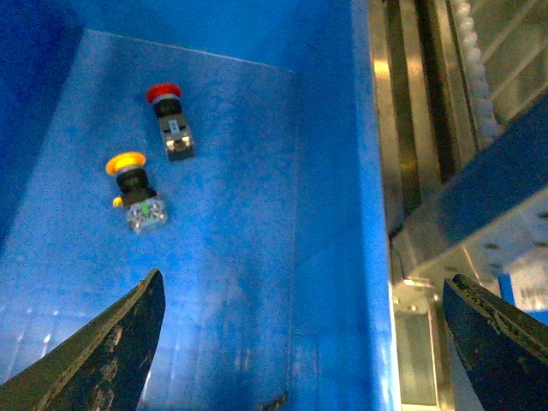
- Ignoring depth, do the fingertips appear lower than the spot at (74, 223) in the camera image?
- Yes.
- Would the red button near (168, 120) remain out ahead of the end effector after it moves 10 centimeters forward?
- yes
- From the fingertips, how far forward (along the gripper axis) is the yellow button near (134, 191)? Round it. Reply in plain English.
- Depth-wise, along the approach, the yellow button near (134, 191) lies in front of the fingers by 8 inches.
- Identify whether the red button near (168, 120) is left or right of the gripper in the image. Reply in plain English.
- The lateral correction needed for the red button near (168, 120) is to the left.
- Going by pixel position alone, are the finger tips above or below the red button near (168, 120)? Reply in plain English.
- The finger tips appear below the red button near (168, 120) in the image.
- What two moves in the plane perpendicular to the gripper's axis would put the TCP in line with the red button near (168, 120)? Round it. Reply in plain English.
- The alignment correction needed for the red button near (168, 120) in gripper coordinates is 5 inches left and 1 inch down.
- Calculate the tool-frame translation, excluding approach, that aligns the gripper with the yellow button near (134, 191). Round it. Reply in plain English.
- The in-plane displacement from the gripper axis to the yellow button near (134, 191) amounts to 6 inches left and 3 inches down.
